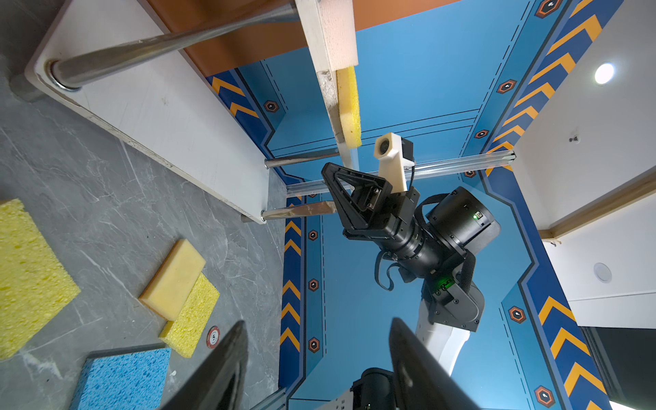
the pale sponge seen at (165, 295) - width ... 70 millimetres
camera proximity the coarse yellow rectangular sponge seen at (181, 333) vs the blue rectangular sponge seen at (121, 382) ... The blue rectangular sponge
